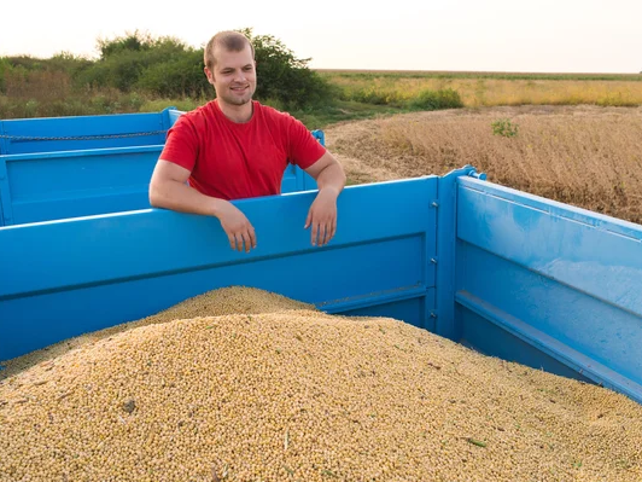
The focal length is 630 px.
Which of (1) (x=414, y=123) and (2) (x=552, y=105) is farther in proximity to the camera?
(2) (x=552, y=105)

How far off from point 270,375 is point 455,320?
1.52m

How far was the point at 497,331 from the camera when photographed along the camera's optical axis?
2.84m

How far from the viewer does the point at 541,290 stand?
8.41 feet

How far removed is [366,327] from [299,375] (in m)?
0.53

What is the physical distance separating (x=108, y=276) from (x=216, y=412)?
922 mm

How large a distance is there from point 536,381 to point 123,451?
155cm

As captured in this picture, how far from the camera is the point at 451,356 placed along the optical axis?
236 cm

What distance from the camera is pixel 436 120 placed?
20.8m

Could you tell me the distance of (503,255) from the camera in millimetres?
2706

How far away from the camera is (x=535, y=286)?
260cm

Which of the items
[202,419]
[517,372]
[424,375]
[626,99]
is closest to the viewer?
[202,419]

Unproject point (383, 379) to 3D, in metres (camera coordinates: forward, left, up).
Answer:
(1.99, -0.20, -0.44)

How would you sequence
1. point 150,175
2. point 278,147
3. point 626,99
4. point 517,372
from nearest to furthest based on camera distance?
point 517,372 < point 278,147 < point 150,175 < point 626,99

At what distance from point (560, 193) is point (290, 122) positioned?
7.55 m

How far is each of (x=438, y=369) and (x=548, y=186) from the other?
840cm

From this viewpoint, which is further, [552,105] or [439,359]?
[552,105]

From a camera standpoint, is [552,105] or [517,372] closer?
[517,372]

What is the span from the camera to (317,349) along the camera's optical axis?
205cm

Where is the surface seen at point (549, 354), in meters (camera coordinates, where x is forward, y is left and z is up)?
(2.53, -0.92, -0.46)

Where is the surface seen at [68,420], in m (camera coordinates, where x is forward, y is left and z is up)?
(1.69, 0.68, -0.48)

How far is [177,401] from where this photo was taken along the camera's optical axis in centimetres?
173

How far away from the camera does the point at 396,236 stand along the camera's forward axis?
2928 millimetres
